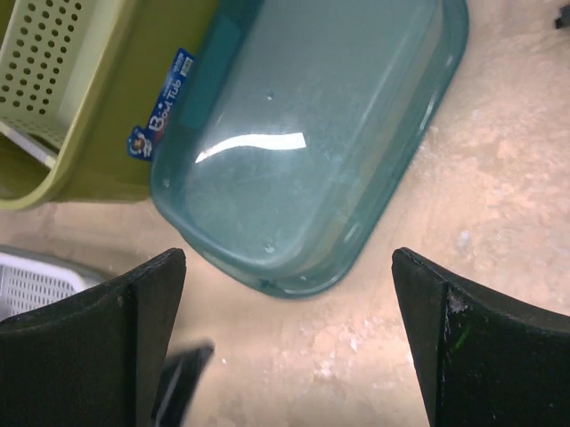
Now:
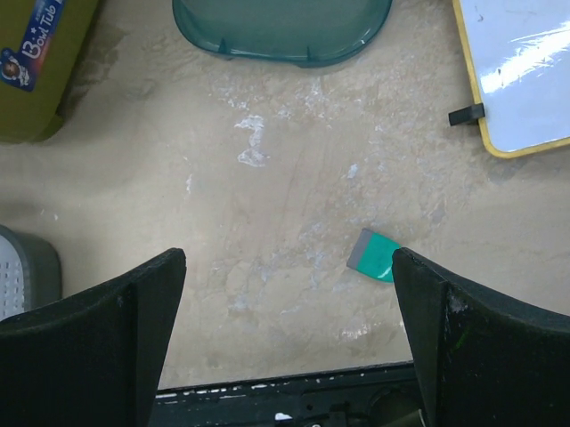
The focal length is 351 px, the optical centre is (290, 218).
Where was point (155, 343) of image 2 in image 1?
on the gripper
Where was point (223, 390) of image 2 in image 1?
out of view
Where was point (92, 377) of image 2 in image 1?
on the gripper
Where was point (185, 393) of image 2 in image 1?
out of view
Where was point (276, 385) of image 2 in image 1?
out of view
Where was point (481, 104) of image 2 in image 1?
out of view
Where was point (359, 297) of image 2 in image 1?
hidden
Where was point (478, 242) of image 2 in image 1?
out of view
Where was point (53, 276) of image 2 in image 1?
hidden
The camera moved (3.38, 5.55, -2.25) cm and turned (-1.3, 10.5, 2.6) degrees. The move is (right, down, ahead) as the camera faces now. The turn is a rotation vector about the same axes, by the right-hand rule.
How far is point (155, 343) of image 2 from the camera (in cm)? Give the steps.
Same point in image 1: it moves with the camera, so can't triangulate
Depth: about 11.7 cm
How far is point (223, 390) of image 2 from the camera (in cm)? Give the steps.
Same point in image 1: out of view, so can't triangulate
Depth: about 39.6 cm
